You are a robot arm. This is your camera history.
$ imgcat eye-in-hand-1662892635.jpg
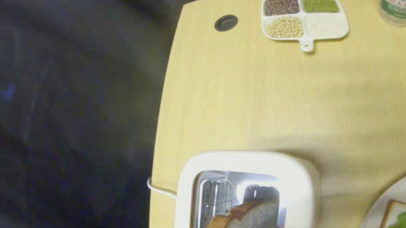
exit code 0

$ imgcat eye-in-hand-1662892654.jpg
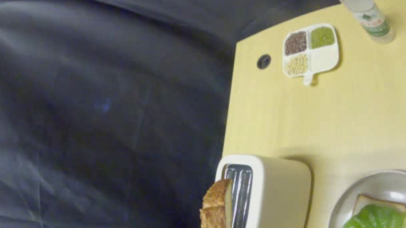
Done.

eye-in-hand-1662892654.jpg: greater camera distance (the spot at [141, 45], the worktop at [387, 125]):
the spot at [141, 45]
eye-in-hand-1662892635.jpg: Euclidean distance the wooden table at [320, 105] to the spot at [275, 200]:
21.6 cm
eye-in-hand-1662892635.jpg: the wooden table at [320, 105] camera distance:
30.1 cm
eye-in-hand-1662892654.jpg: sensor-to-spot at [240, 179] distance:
35.0 cm
